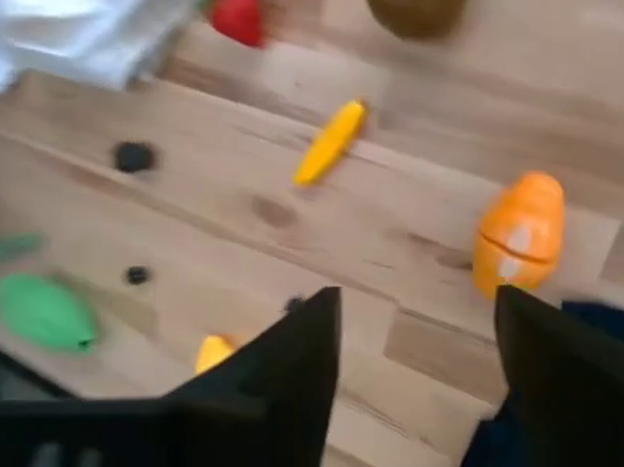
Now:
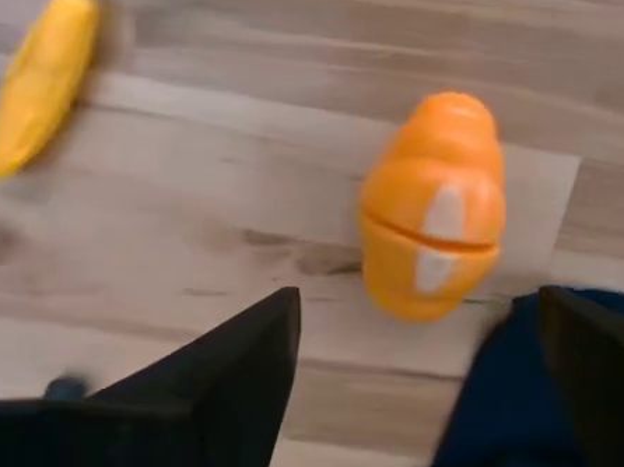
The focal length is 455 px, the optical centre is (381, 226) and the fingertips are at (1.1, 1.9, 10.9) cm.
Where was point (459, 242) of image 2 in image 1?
[525, 255]
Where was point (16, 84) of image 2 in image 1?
[319, 142]
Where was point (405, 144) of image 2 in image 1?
[507, 199]
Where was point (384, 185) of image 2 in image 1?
[490, 219]
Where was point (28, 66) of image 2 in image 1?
[327, 134]
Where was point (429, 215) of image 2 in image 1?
[511, 238]
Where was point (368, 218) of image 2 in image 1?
[480, 236]
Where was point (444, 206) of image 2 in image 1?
[520, 234]
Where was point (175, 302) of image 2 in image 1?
[362, 267]
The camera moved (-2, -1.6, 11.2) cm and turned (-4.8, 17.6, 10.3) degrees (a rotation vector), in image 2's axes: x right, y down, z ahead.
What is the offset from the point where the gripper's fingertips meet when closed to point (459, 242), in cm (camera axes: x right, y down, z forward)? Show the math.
Match in image 1: (525, 255)
Lens distortion: small
Corrected for the turn = (525, 255) rotated by (4.8, -17.6, -10.3) degrees = (381, 204)
Shift in x = 381 - 459 = -78 px
Pixels from centre = 381 - 381 = 0 px
Depth = (focal length * move right - pixels from centre * move ahead) / shift = (455 * (-2) - 0 * 11.2) / (-78) = (-910 - 0) / (-78) = -910 / (-78) = 11.7 cm
Right of the camera = (x - centre x) * depth / focal length = (459 - 381) * 11.7 / 455 = 2.0 cm
Down from the camera = (y - centre y) * depth / focal length = (242 - 226) * 11.7 / 455 = 0.4 cm
From the fingertips = (right, down, depth) - fingertips = (2.0, 0.4, 11.7) - (1.1, 1.9, 10.9) = (0.9, -1.5, 0.8) cm
Would closing now pinch that exact spot? maybe
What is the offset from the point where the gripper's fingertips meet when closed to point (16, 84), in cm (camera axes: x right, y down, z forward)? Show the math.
Match in image 1: (319, 142)
Lens distortion: small
Corrected for the turn = (319, 142) rotated by (4.8, -17.6, -10.3) degrees = (143, 119)
Shift in x = 143 - 16 = 127 px
Pixels from centre = 143 - 381 = -238 px
Depth = (focal length * move right - pixels from centre * move ahead) / shift = (455 * (-2) - (-238) * 11.2) / 127 = (-910 - (-2665.6)) / 127 = 1755.6 / 127 = 13.8 cm
Right of the camera ~ -11.2 cm
Down from the camera ~ -4.4 cm
From the fingertips = (right, down, depth) - fingertips = (-11.2, -4.4, 13.8) - (1.1, 1.9, 10.9) = (-12.3, -6.3, 2.9) cm
Would closing now pinch that exact spot? no
